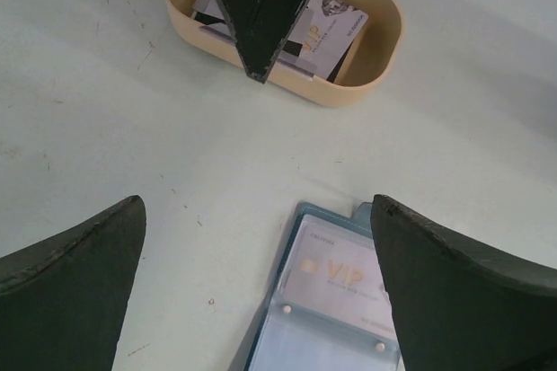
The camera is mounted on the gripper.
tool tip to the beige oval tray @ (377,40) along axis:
7.8 in
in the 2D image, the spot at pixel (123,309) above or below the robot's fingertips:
Below
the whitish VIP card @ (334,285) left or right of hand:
Right
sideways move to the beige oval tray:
Right: 3.9 in
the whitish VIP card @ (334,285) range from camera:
10.7 in
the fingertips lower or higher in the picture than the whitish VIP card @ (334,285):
Higher
